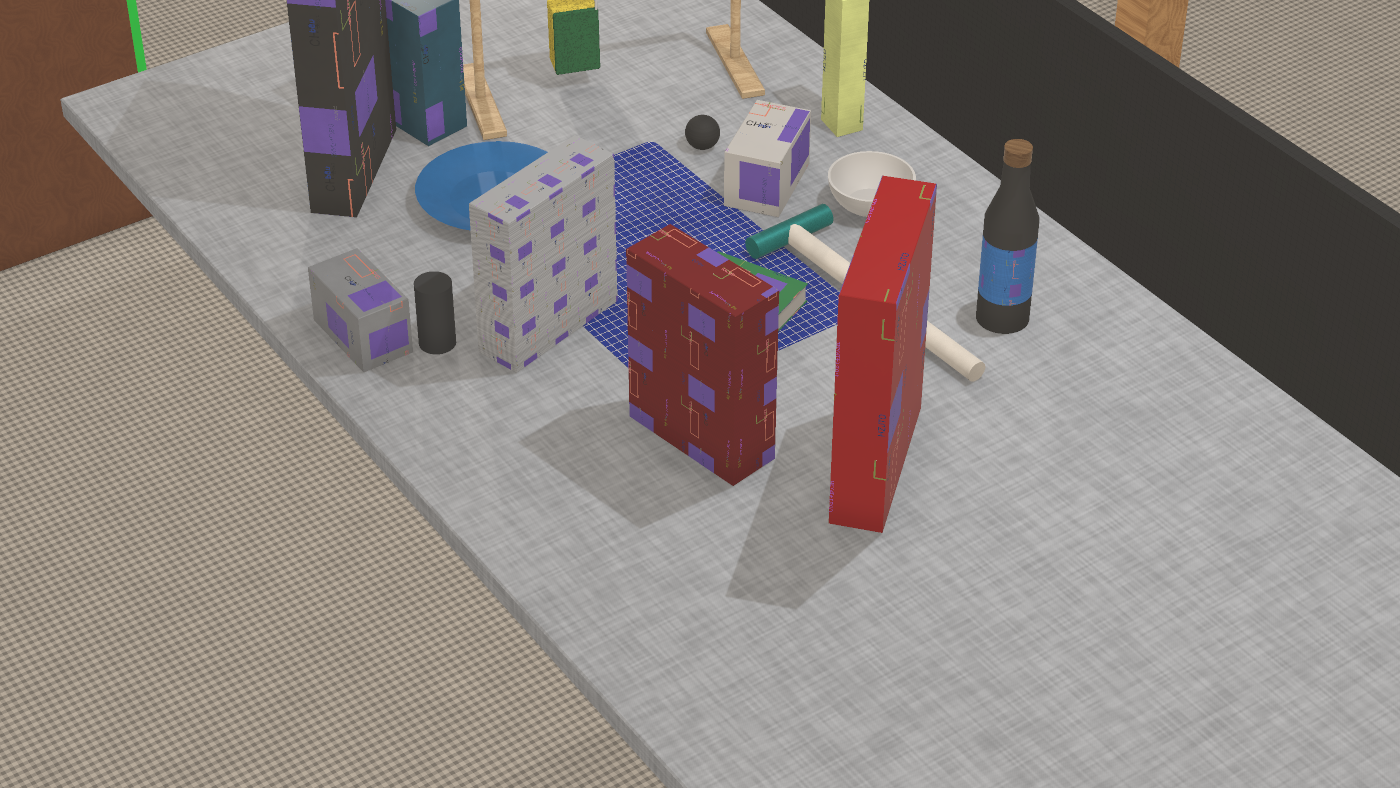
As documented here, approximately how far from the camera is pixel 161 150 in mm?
3215

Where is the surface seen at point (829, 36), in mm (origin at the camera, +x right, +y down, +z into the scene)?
(156, -430, 3176)

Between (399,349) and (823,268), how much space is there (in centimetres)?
49.4

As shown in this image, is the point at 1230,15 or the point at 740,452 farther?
the point at 1230,15

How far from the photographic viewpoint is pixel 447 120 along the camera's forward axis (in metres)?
3.224

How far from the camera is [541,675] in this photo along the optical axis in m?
3.689

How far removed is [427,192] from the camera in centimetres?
312.1

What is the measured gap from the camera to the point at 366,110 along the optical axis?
3099 millimetres

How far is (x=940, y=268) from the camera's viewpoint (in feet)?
9.953

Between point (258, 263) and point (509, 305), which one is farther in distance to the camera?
point (258, 263)

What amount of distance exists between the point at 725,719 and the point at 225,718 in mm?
1328

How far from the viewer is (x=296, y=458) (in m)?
4.042

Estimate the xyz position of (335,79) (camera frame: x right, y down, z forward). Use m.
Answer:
(-0.412, -0.356, 2.986)

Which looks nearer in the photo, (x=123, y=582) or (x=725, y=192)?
(x=725, y=192)

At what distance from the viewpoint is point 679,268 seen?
265.9cm

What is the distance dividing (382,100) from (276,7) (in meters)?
1.972

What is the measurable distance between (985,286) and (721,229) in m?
0.347
